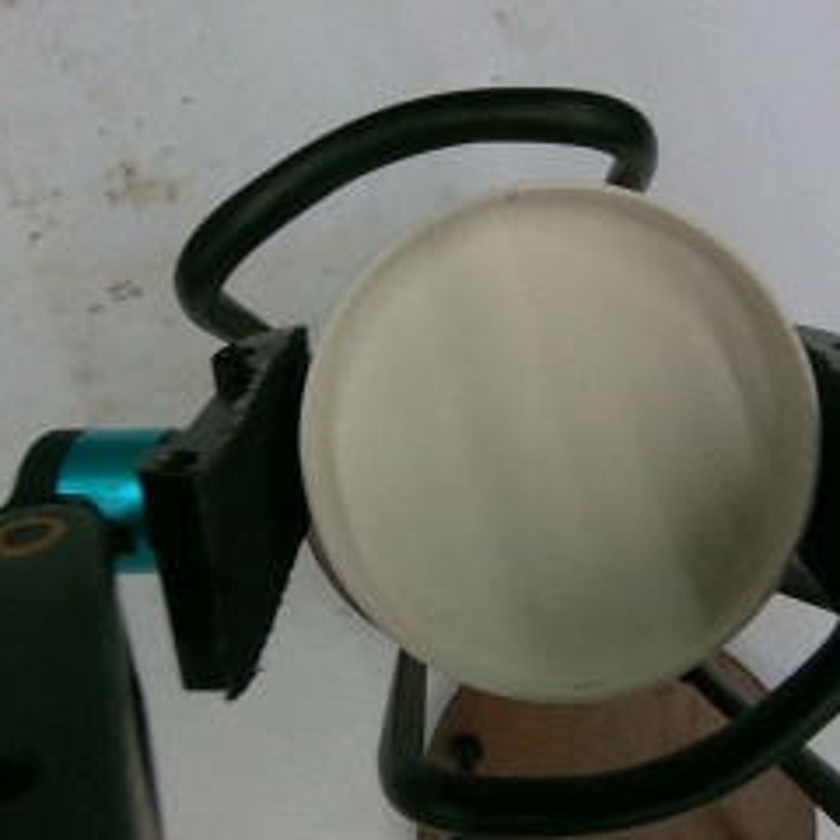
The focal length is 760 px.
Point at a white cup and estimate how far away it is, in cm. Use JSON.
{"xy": [561, 421], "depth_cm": 8.4}
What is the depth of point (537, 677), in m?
0.084
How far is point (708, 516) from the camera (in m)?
0.084
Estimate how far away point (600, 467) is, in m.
0.084
